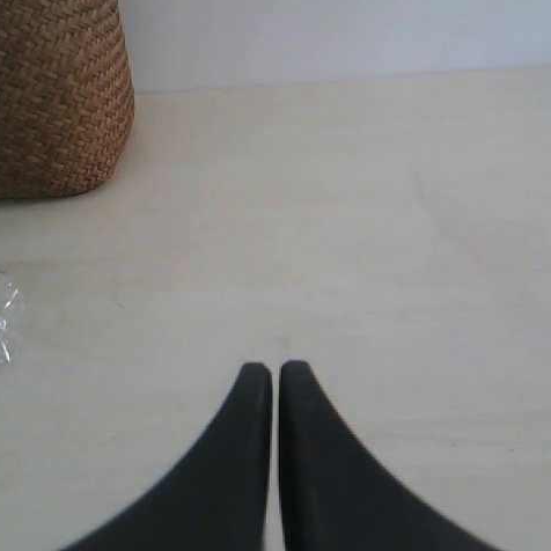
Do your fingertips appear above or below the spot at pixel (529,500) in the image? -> Above.
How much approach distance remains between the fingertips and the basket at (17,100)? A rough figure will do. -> Approximately 328 mm.
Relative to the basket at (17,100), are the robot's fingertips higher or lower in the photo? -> Lower.
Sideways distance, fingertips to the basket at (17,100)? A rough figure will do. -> Left by 186 mm.
